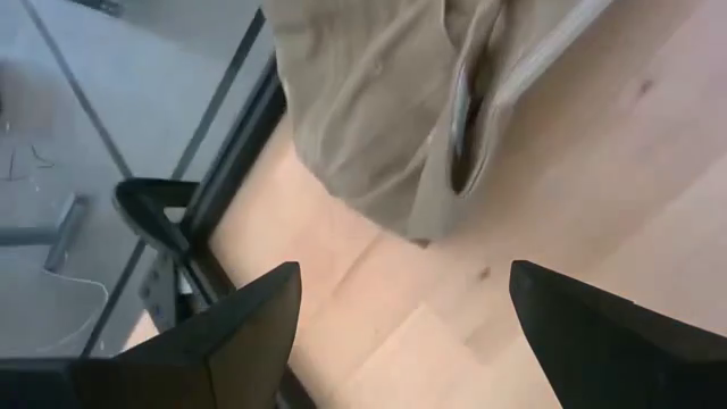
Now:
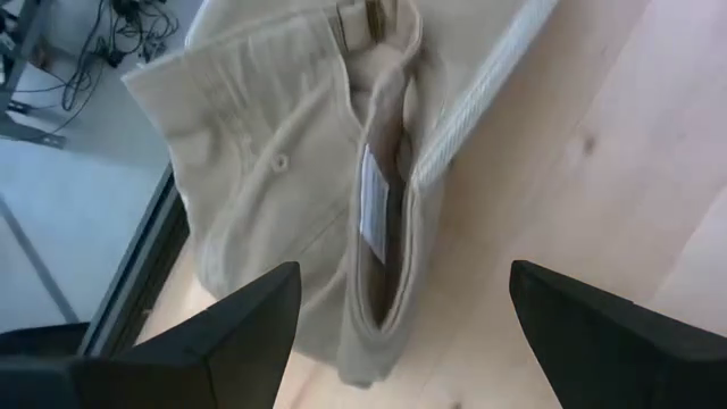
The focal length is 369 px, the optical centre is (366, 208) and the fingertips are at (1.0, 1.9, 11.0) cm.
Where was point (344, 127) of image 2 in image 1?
[436, 43]
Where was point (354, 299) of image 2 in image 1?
[438, 171]
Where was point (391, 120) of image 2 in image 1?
[481, 45]
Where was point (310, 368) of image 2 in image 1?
[373, 236]
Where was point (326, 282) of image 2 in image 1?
[400, 170]
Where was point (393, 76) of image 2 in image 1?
[492, 6]
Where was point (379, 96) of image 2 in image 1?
[477, 23]
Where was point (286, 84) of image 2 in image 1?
out of view
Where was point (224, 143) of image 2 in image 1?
[324, 43]
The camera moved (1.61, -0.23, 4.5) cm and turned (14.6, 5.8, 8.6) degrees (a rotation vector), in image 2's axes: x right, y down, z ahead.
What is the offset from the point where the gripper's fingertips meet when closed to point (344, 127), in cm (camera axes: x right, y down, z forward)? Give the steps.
Same point in image 1: (436, 43)
Lens distortion: small
Without the rotation = (436, 43) rotated by (-14.6, -5.8, -8.6) degrees = (378, 142)
Disparity in x = 378 - 344 = 34 px
Pixels from centre = 378 - 366 = 12 px
Depth = (focal length · move right - pixels from centre · move ahead) / disparity = (369 · 1.61 - 12 · 4.5) / 34 = (594.09 - 54) / 34 = 540.09 / 34 = 15.9 cm
Right of the camera = (x - centre x) · depth / focal length = (344 - 366) · 15.9 / 369 = -0.9 cm
Down from the camera = (y - centre y) · depth / focal length = (127 - 208) · 15.9 / 369 = -3.5 cm
Offset = (right, down, depth) - fingertips = (-0.9, -3.5, 15.9) - (1.0, 1.9, 11.0) = (-1.9, -5.4, 4.9) cm
Between the fingers? no
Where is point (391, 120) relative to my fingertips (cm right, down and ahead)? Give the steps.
Same point in image 1: (481, 45)
Lens distortion: small
Without the rotation = (481, 45) rotated by (-14.6, -5.8, -8.6) degrees = (418, 139)
Disparity in x = 418 - 391 = 27 px
Pixels from centre = 418 - 366 = 52 px
Depth = (focal length · move right - pixels from centre · move ahead) / disparity = (369 · 1.61 - 52 · 4.5) / 27 = (594.09 - 234) / 27 = 360.09 / 27 = 13.3 cm
Right of the camera = (x - centre x) · depth / focal length = (391 - 366) · 13.3 / 369 = 0.9 cm
Down from the camera = (y - centre y) · depth / focal length = (120 - 208) · 13.3 / 369 = -3.2 cm
Offset = (right, down, depth) - fingertips = (0.9, -3.2, 13.3) - (1.0, 1.9, 11.0) = (-0.1, -5.1, 2.3) cm
Between the fingers? no
